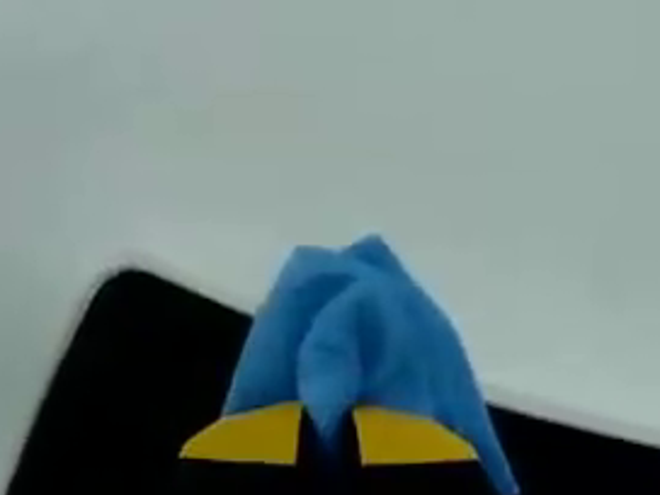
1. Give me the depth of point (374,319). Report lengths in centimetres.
That's 12.3 centimetres.
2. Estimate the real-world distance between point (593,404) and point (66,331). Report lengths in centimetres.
Somewhere around 16.8 centimetres.
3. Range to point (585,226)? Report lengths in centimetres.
15.0 centimetres.
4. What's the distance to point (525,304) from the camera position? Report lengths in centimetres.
Depth: 14.5 centimetres.
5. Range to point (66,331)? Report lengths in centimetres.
Estimated at 15.6 centimetres.
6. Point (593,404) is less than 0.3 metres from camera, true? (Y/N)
Y
